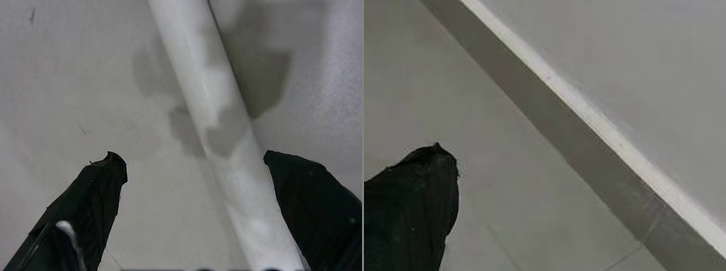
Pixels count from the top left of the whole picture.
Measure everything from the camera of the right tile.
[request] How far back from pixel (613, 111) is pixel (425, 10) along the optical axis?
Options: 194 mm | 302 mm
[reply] 302 mm
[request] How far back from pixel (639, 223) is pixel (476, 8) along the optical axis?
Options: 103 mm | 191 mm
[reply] 191 mm
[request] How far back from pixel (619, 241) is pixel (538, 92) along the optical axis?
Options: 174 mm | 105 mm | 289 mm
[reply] 105 mm
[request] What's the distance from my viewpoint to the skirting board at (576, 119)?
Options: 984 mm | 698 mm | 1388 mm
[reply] 698 mm
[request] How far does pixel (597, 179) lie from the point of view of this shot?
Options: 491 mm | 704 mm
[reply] 704 mm
